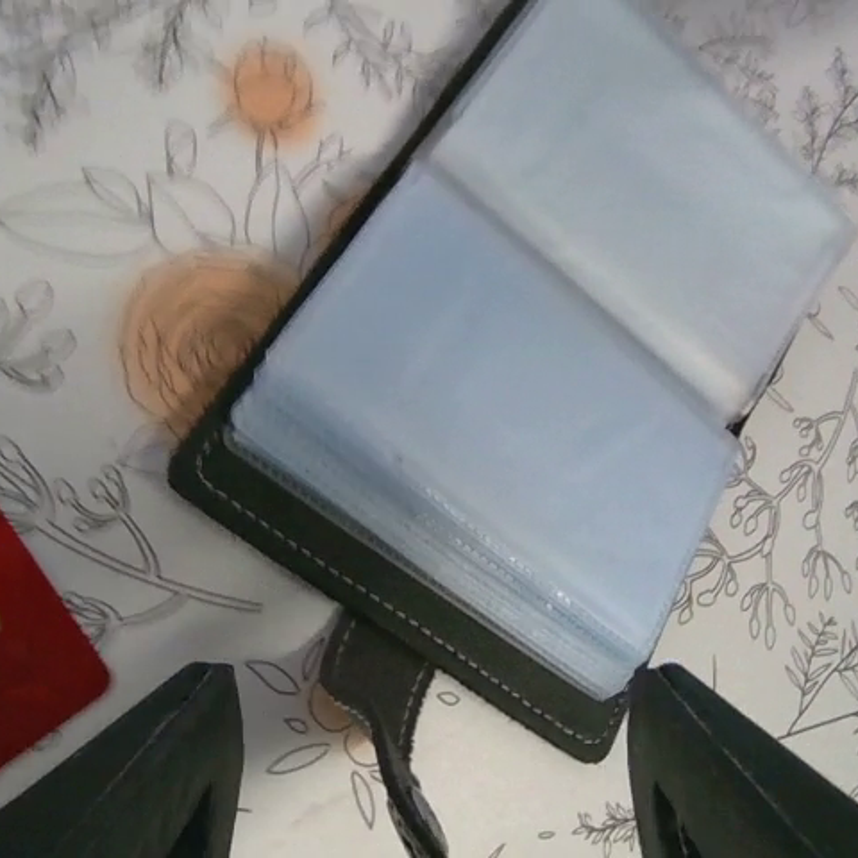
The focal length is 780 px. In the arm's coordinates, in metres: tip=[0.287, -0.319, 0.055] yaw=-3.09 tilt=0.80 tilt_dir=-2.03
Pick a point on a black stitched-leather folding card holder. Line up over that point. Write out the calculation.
Black stitched-leather folding card holder: at (460, 445)
Spot straight below the gripper: (318, 679)
Gap right in the picture: about 0.021 m
Gap up in the picture: about 0.041 m
Picture right, in the arm's axes = (cos(yaw), sin(yaw)) = (cos(-3.09), sin(-3.09)) = (-0.999, -0.052)
Picture up, in the arm's axes = (-sin(yaw), cos(yaw)) = (0.052, -0.999)
Move = gap right * picture right + gap up * picture up = 0.021 * (-0.999, -0.052) + 0.041 * (0.052, -0.999) = (-0.019, -0.042) m
Goal = tip + move = (0.287, -0.319) + (-0.019, -0.042) = (0.268, -0.361) m
Distance to move = sqrt((-0.019)^2 + (-0.042)^2) = 0.046 m
Lined up to begin with (within 0.02 m)? 0.046 >= 0.02, so no
